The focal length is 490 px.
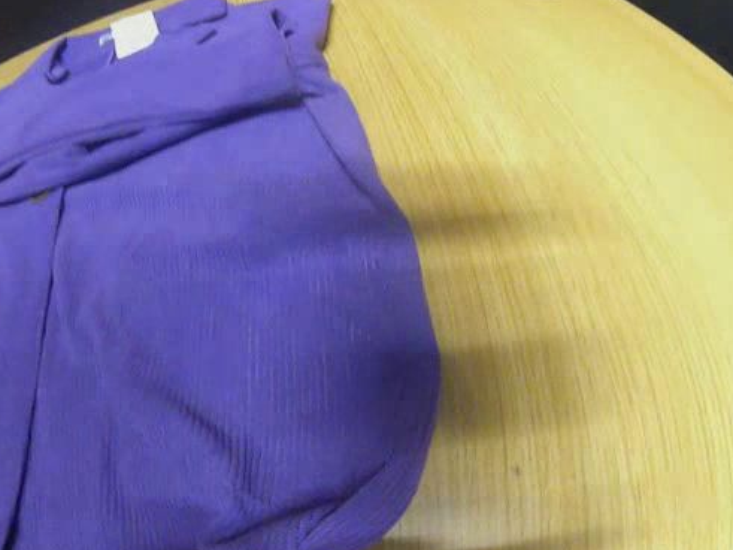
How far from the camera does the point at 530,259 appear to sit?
0.656 ft

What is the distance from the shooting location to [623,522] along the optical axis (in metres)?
0.136

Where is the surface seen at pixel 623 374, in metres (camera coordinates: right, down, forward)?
(0.104, 0.037, 0.168)

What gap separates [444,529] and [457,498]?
0.52 inches

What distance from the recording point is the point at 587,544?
13.3cm

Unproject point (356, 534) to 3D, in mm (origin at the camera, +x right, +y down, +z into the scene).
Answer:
(0, 95, 136)

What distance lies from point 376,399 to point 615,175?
0.613 feet

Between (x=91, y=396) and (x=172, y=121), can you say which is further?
(x=172, y=121)

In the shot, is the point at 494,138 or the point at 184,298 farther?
the point at 494,138

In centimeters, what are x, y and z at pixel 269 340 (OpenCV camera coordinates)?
(-3.6, 2.8, 17.6)

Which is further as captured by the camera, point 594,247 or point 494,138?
point 494,138

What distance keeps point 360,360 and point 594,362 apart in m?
0.094

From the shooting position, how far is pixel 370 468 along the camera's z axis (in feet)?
0.490

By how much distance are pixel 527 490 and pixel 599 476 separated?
0.030m

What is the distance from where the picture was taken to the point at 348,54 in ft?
1.027

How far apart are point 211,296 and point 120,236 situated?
2.75 inches

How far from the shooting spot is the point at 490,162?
235 mm

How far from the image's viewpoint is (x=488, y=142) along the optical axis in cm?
24.4

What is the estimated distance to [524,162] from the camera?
235 millimetres

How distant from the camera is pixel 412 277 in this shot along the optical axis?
0.191m

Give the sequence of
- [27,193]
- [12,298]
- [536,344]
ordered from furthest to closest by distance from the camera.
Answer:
1. [27,193]
2. [12,298]
3. [536,344]

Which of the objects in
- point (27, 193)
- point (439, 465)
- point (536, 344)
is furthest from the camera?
point (27, 193)
